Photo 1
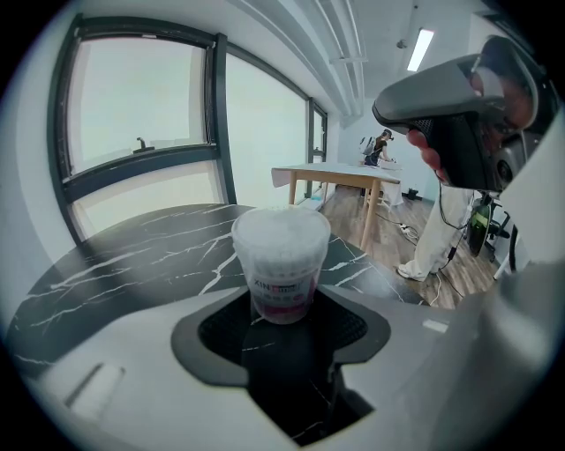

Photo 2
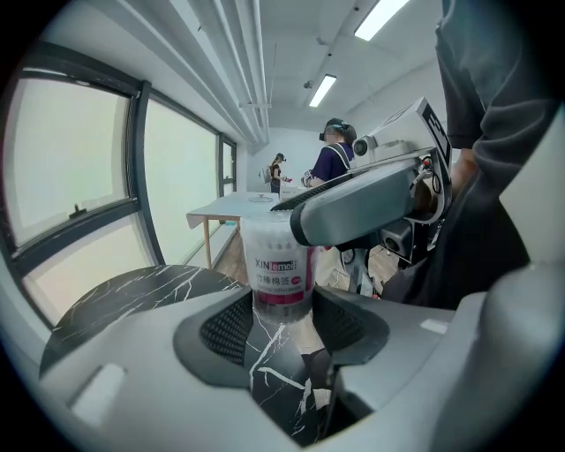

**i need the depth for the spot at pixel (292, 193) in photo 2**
~8.8 ft

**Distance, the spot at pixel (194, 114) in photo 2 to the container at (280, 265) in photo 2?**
~6.5 ft

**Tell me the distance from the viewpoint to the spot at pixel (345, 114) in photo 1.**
~8.8 ft

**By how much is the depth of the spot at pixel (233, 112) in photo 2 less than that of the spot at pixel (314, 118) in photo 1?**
1.3 ft

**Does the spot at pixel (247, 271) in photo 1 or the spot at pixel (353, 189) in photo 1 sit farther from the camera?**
the spot at pixel (353, 189) in photo 1

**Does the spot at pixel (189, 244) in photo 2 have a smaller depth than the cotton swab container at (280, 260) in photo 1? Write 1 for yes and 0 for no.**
0

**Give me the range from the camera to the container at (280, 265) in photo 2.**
~0.2 ft

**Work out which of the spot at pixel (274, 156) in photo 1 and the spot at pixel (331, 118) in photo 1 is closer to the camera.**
the spot at pixel (274, 156) in photo 1

